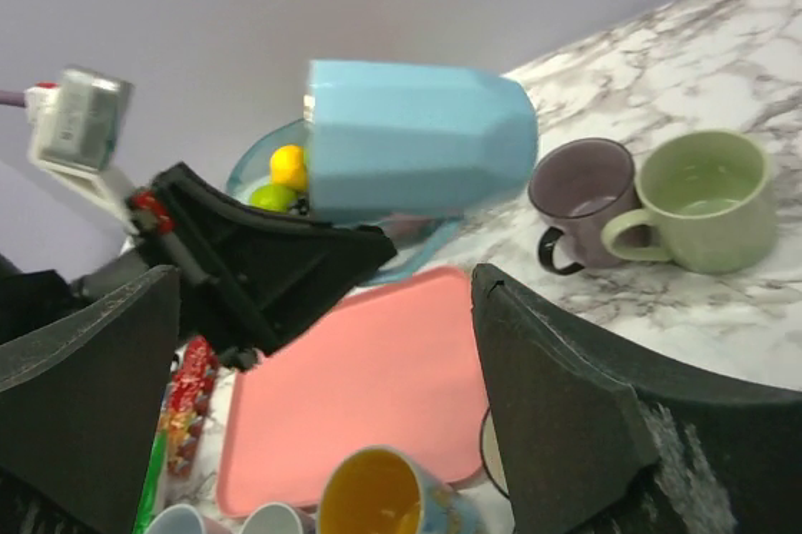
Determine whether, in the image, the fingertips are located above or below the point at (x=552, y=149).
Below
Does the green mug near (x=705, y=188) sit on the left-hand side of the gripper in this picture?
No
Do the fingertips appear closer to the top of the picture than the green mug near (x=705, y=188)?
No
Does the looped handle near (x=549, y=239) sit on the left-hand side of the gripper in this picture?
No
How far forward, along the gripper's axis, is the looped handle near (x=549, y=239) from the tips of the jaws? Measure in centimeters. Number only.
20
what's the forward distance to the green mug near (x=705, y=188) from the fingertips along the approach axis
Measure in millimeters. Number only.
227
